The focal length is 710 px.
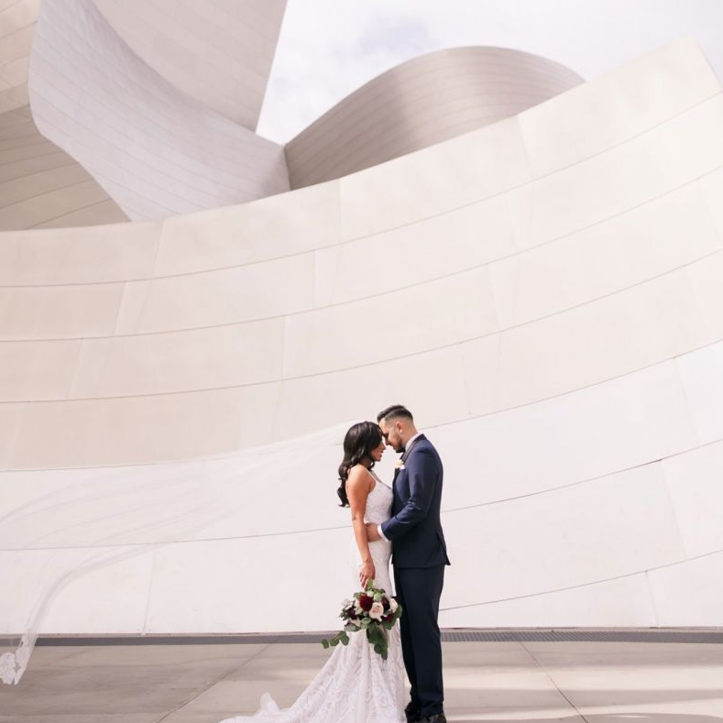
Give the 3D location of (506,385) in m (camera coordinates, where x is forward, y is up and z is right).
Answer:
(8.49, -0.28, 1.73)

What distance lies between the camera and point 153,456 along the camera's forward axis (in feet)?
30.9

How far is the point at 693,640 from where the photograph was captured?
621cm

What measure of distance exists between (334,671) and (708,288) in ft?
20.0

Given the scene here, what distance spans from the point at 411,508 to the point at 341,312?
613 centimetres

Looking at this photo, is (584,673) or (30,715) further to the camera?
(584,673)

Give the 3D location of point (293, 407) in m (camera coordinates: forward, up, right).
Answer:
(9.35, -0.60, -0.89)

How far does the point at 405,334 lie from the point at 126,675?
5253 millimetres

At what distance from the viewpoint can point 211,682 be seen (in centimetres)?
520

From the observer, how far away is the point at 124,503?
5.76 m

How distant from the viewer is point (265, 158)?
97.2 ft

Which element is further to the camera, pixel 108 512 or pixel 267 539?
pixel 267 539

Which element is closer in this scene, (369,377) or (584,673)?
(584,673)

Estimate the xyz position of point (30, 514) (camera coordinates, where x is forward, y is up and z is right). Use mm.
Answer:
(5489, -1167, -2530)

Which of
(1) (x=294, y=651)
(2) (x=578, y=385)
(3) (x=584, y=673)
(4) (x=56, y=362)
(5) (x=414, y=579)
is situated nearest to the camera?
(5) (x=414, y=579)

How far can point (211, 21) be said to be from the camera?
99.5 ft

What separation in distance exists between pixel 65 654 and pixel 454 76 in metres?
26.0

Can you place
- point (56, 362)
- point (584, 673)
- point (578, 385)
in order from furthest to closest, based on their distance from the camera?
1. point (56, 362)
2. point (578, 385)
3. point (584, 673)

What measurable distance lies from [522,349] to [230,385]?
3950 millimetres

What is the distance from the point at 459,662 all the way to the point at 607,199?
5894mm

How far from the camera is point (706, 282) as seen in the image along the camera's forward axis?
7797mm

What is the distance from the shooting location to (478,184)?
980 centimetres

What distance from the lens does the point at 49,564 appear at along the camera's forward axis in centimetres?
464
